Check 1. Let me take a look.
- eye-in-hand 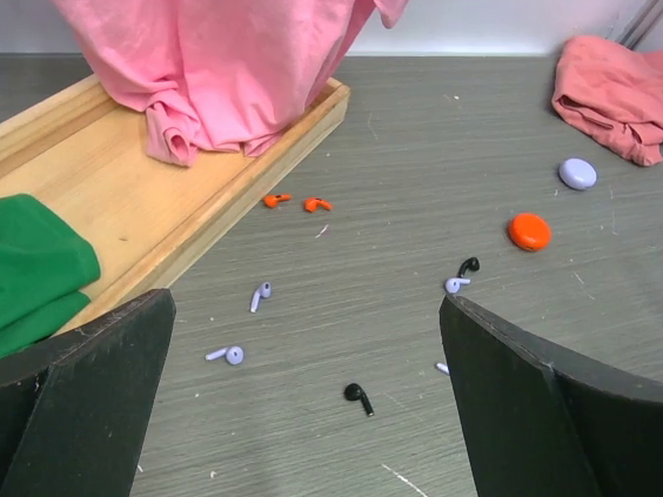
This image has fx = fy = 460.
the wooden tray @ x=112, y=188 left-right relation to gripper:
Left
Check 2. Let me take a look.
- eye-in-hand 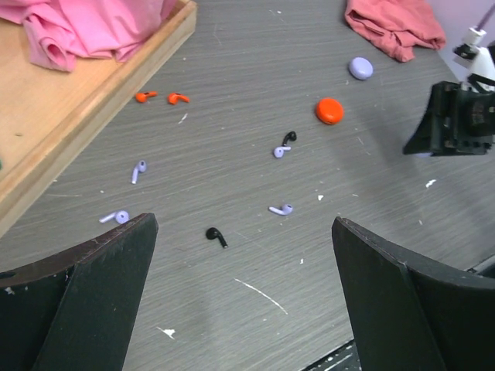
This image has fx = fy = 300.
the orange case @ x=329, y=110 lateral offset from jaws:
Right: 14.2 cm
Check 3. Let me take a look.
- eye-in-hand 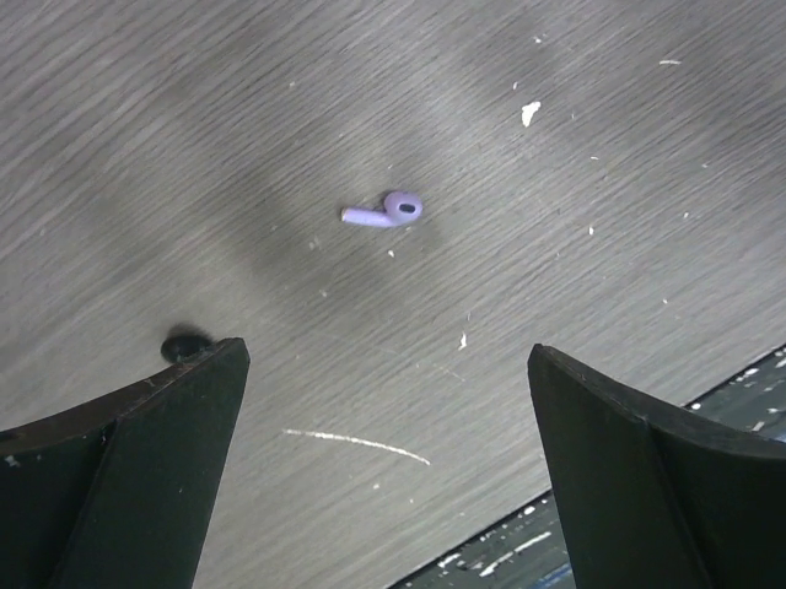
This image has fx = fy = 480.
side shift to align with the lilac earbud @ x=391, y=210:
Right: 0.1 cm
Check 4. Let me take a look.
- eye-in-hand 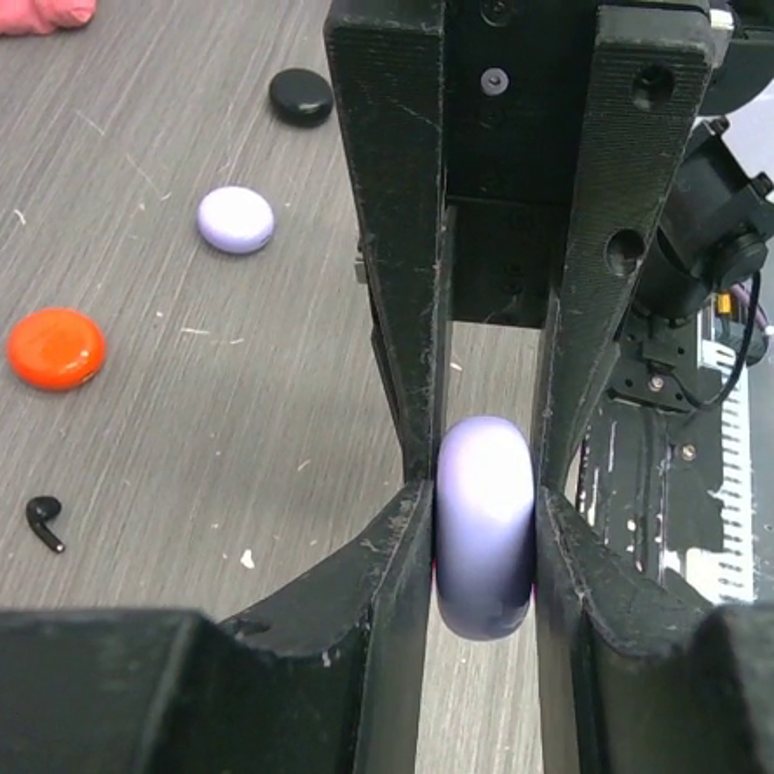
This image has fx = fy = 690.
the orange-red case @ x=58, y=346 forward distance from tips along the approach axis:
19.6 cm
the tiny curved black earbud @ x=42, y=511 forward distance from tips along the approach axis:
10.8 cm
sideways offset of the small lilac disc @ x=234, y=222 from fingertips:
Left: 16.7 cm
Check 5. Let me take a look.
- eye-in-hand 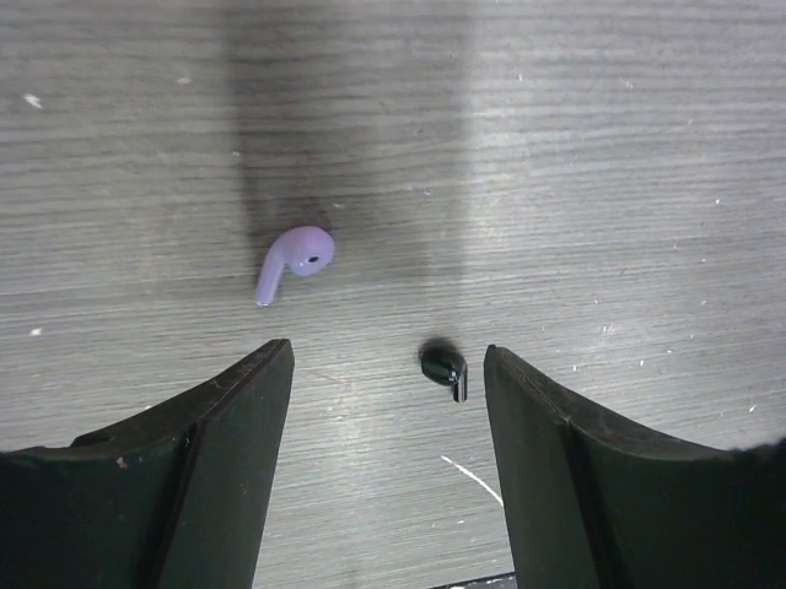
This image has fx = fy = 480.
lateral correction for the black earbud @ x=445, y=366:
Right: 2.2 cm
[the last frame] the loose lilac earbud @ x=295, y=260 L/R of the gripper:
Left
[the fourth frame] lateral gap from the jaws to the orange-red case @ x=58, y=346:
Left: 24.5 cm
